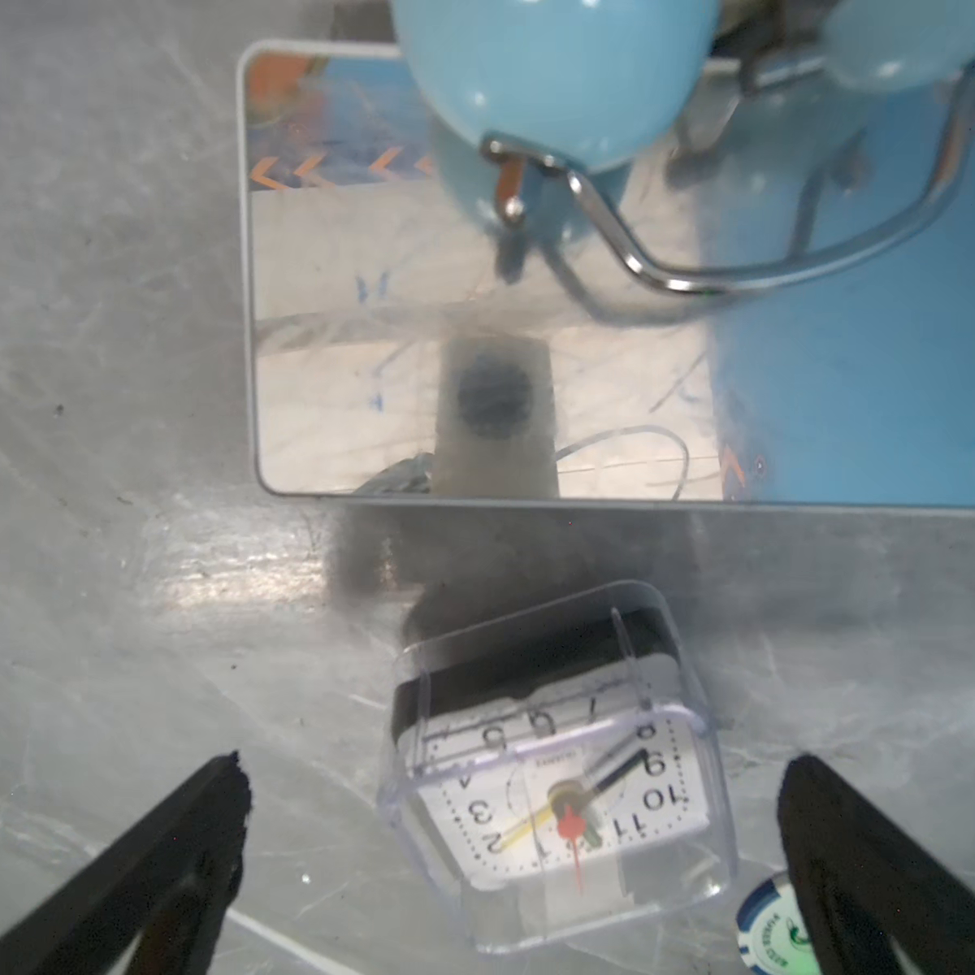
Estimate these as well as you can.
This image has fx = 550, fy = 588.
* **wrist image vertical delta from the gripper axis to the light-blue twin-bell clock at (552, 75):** up 9.6 cm
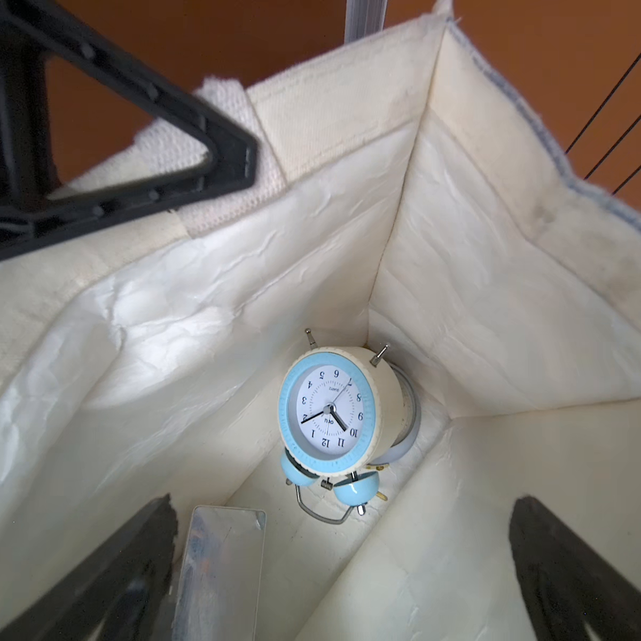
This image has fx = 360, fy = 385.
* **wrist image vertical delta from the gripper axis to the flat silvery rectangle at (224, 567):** down 19.1 cm
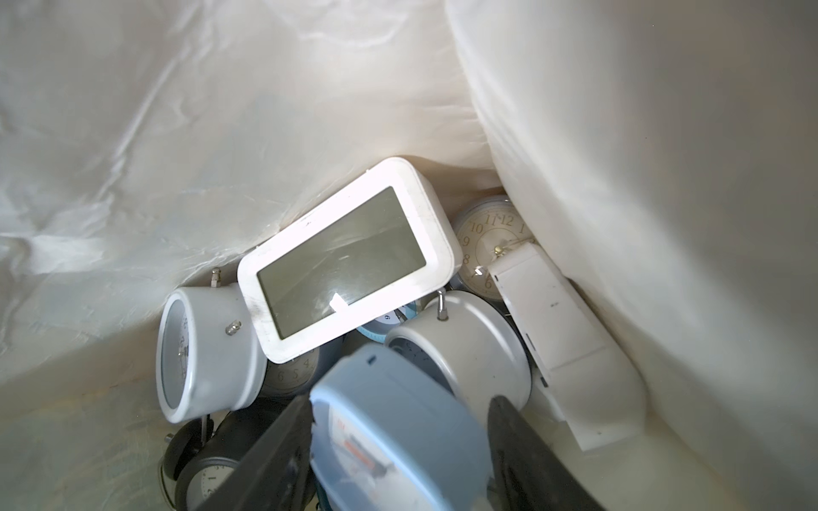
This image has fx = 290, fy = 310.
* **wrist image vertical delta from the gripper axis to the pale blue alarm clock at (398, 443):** down 0.7 cm
